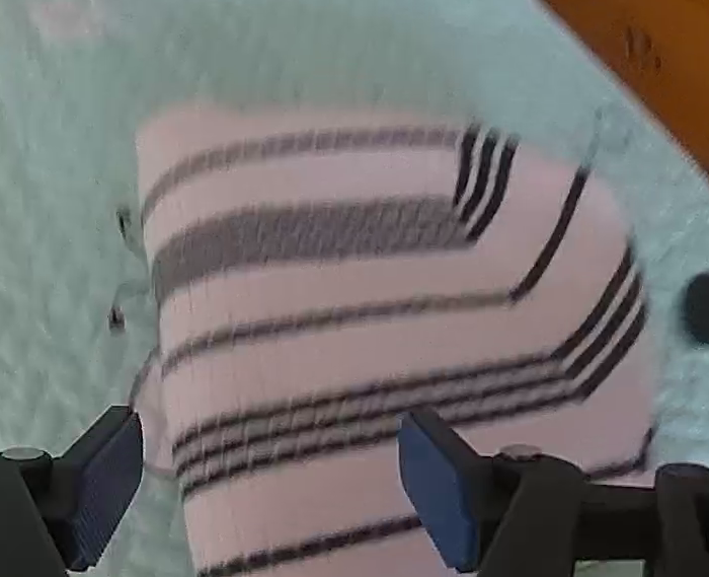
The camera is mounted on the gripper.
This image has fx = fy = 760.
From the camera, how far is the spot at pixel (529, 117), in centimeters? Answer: The spot at pixel (529, 117) sits about 43.7 centimeters away.
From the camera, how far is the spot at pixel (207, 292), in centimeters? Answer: The spot at pixel (207, 292) sits about 28.9 centimeters away.
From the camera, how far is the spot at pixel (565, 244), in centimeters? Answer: The spot at pixel (565, 244) sits about 30.9 centimeters away.
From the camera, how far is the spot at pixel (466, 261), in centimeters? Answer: The spot at pixel (466, 261) sits about 30.4 centimeters away.
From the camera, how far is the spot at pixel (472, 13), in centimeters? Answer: The spot at pixel (472, 13) sits about 46.9 centimeters away.
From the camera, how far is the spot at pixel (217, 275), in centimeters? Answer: The spot at pixel (217, 275) sits about 29.1 centimeters away.
